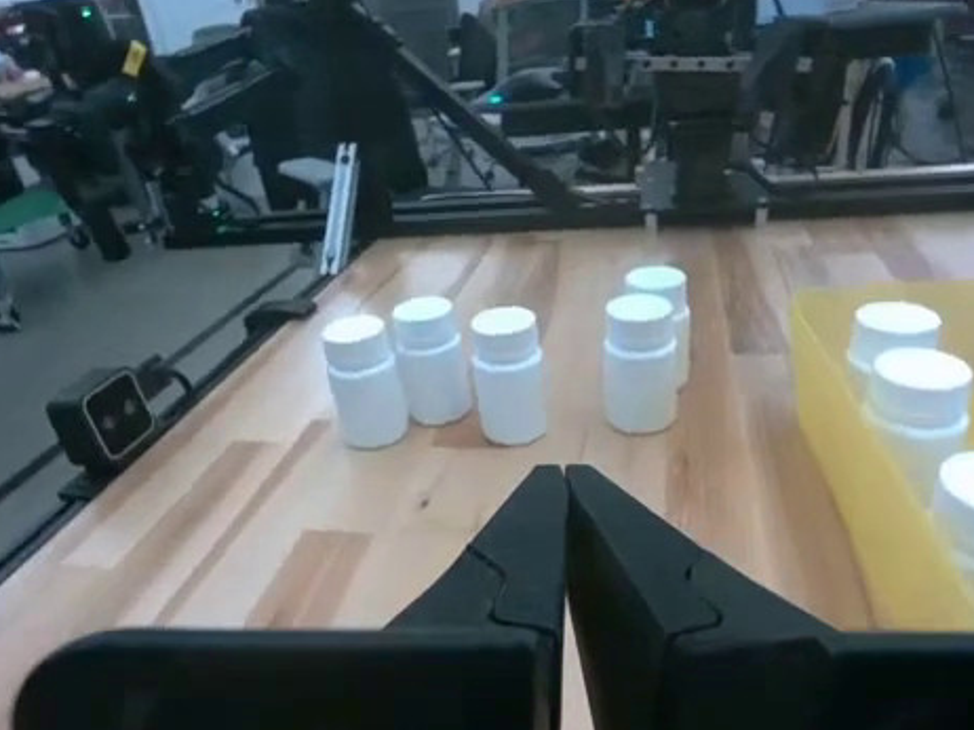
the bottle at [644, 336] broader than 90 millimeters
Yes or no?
No
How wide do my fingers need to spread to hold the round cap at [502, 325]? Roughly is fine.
Approx. 32 millimeters
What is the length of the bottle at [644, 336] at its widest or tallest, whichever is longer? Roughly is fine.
Approx. 78 millimeters
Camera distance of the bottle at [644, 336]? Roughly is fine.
Approx. 358 millimeters
